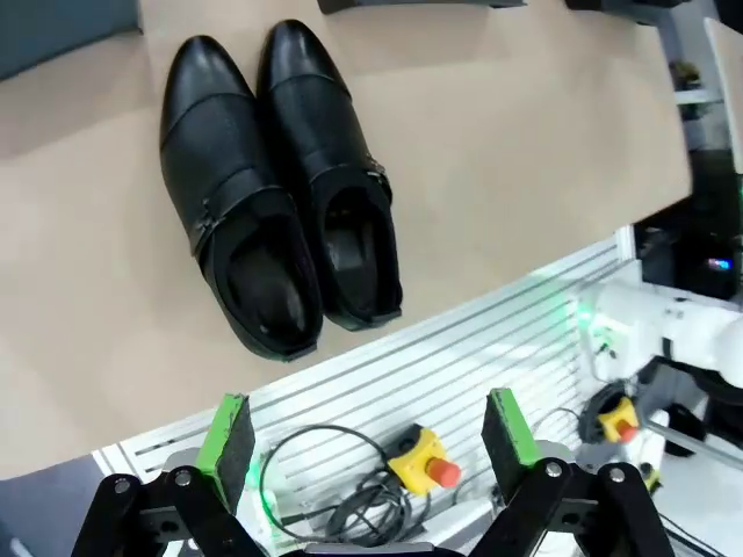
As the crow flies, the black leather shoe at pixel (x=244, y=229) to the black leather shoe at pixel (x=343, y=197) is 8 centimetres.
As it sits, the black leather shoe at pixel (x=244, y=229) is 10 centimetres tall.
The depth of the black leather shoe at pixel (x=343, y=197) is 30 centimetres.
